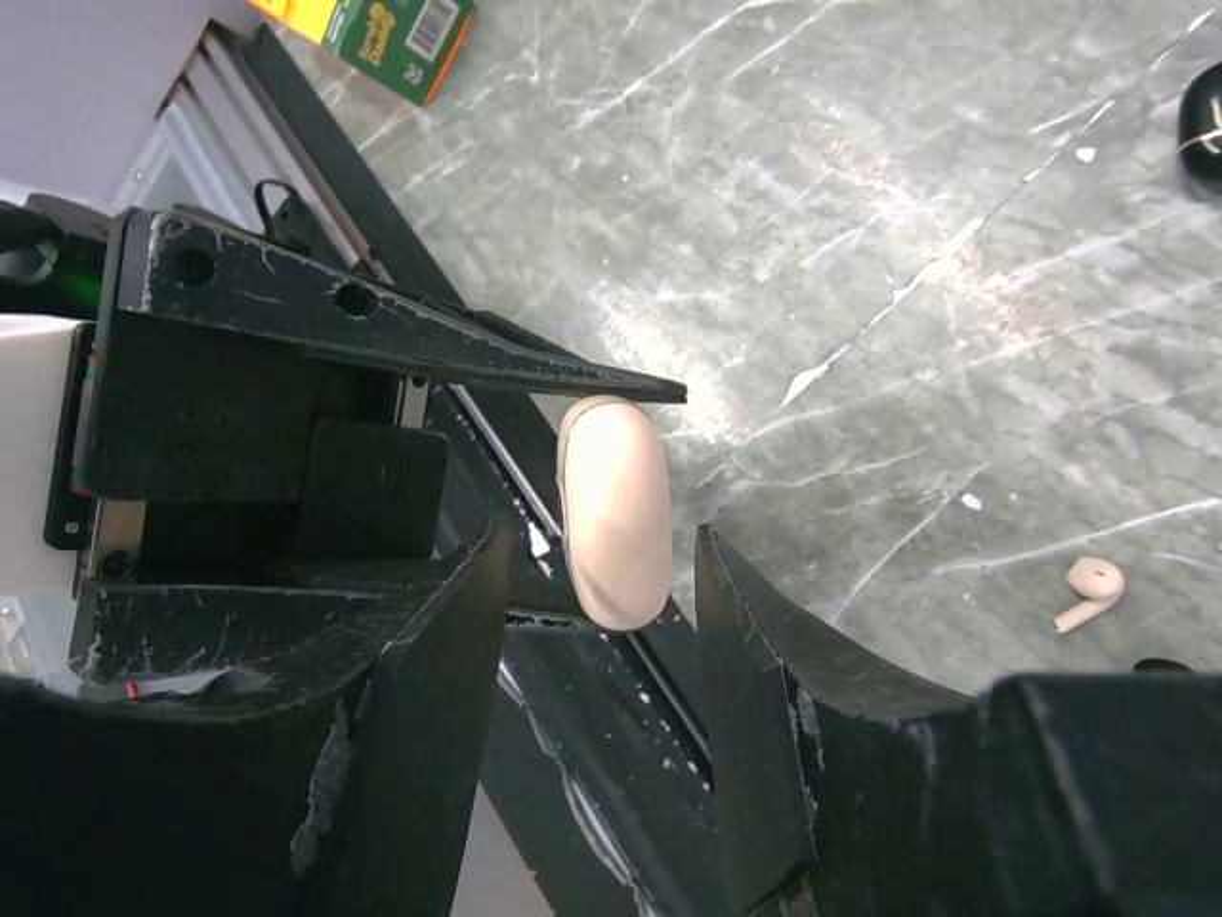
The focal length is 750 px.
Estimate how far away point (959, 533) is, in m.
0.30
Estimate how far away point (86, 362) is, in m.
0.16
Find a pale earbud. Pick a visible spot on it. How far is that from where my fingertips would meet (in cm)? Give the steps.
Where the fingertips would meet: at (597, 548), depth ≈ 14.9 cm
Pale earbud: at (1093, 577), depth ≈ 27.3 cm
Ahead = object depth − fingertip depth = 27.3 − 14.9 = 12.4 cm
Right of the fingertips ≈ 17.7 cm
Down from the fingertips ≈ 2.7 cm
Distance = √(ahead² + right² + down²) = √(12.4² + 17.7² + 2.7²) = 21.8 cm
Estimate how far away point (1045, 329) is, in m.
0.29
